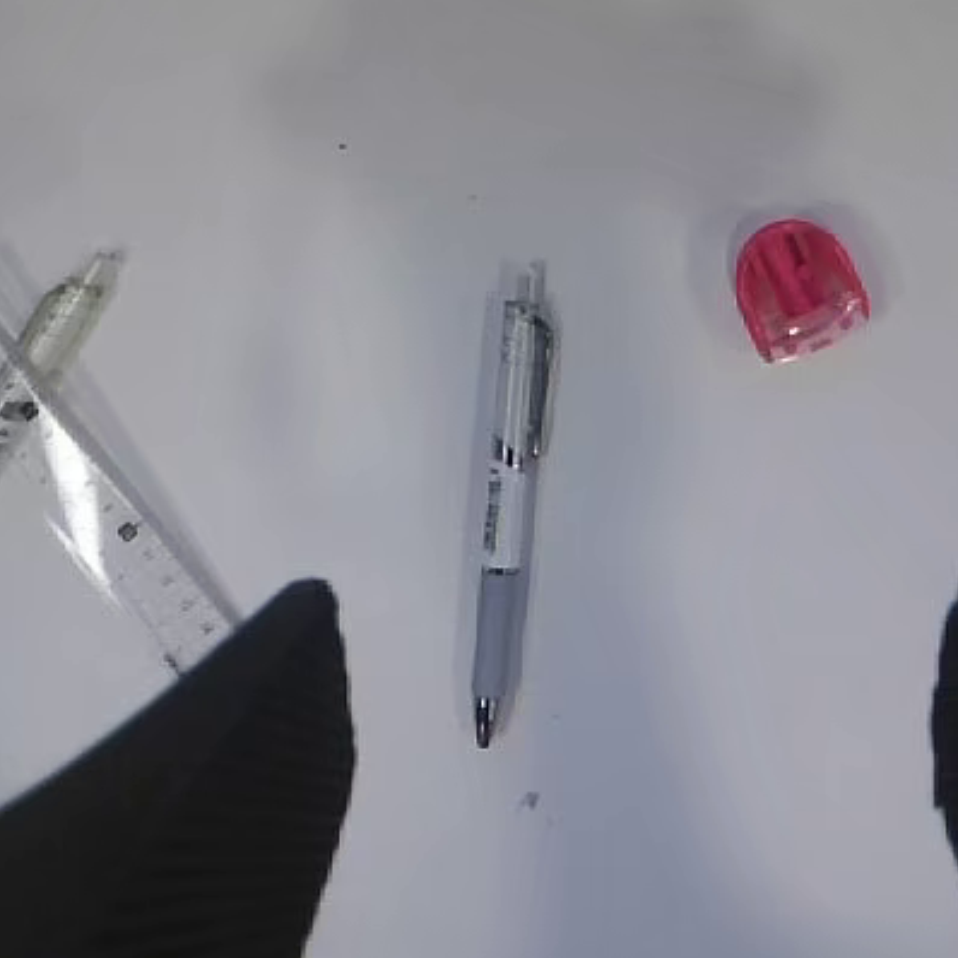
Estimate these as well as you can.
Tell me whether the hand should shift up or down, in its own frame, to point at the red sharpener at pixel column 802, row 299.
down
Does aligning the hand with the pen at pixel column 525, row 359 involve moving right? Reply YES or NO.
NO
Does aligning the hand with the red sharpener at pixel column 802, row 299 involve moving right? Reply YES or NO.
YES
